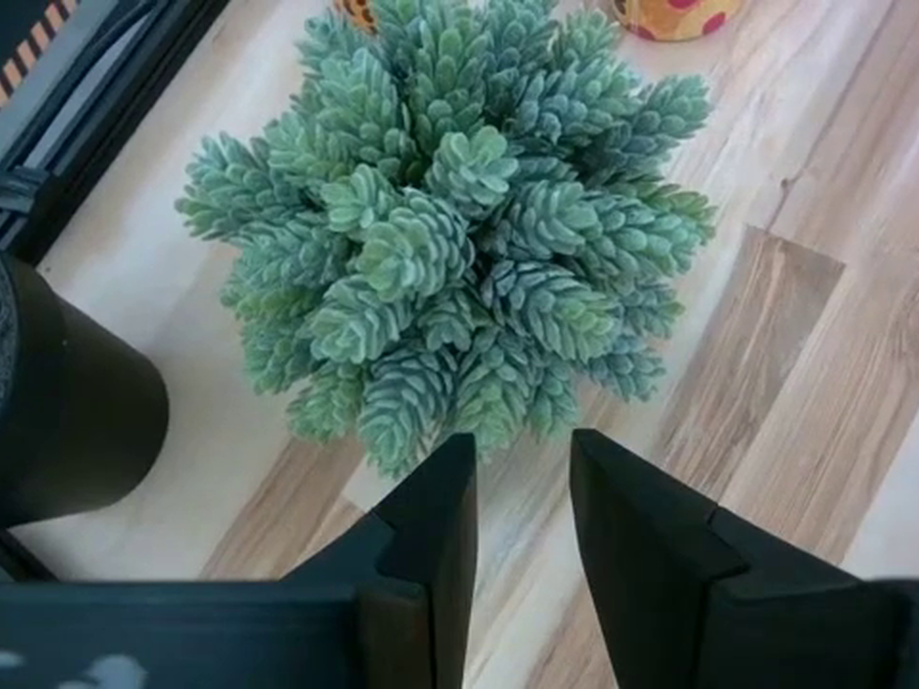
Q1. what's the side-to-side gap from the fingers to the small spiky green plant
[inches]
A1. 0.5 inches left.

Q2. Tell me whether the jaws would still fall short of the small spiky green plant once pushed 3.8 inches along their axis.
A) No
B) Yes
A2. A) No

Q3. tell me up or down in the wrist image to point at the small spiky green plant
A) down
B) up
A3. B) up

